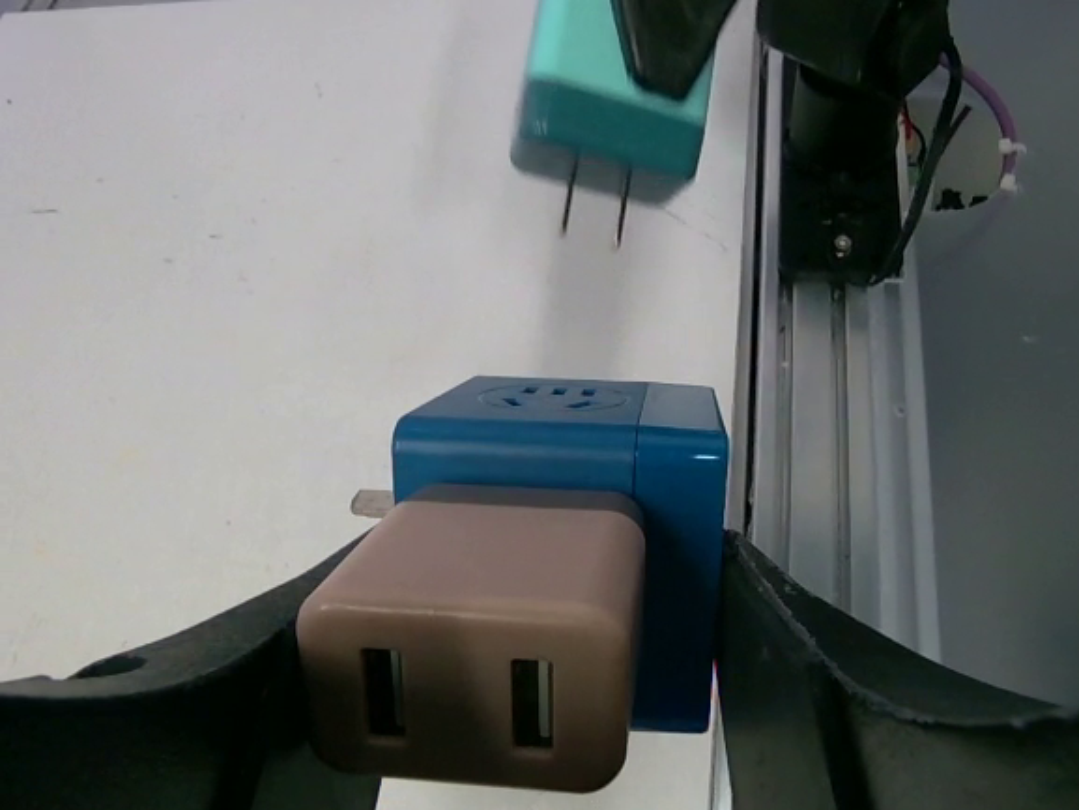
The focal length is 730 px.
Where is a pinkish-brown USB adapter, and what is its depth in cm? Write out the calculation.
Location: (468, 644)
Opposite edges: (298, 619), (637, 646)
Span in pixels = sqrt((637 - 298)**2 + (646 - 619)**2) = 340 px
Actual span ~ 4.2 cm
Distance = focal length * actual span / span in pixels = 730 * 4.2 / 340 = 9.0 cm
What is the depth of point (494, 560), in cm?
9.5
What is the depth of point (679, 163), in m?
0.161
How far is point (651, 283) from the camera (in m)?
0.449
